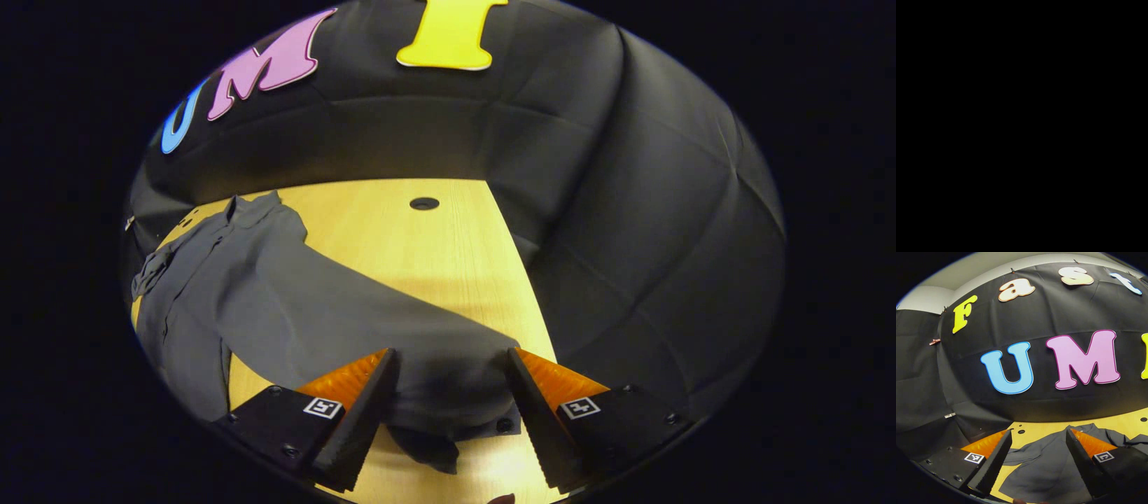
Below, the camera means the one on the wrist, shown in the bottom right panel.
Of the two, the point at (1021, 446) and the point at (1060, 325), which is closest to the camera?
A) the point at (1060, 325) B) the point at (1021, 446)
Answer:
A
Which is the more distant of the point at (1046, 313) and the point at (1051, 394)?
A) the point at (1046, 313) B) the point at (1051, 394)
Answer:
B
What depth does the camera see the wooden worktop at (1130, 422) at?
A) 0.85 metres B) 0.09 metres C) 0.18 metres D) 0.39 metres
Answer:
D
What is the depth value of the point at (1044, 346)?
A) 2.44 metres B) 5.17 metres C) 1.15 metres D) 0.54 metres
Answer:
D
Is the camera more than 1.4 metres away from the point at (1025, 342)?
A) Yes B) No
Answer:
B
What's the camera depth reading for the point at (1046, 440)?
A) 0.55 metres B) 1.19 metres
Answer:
A
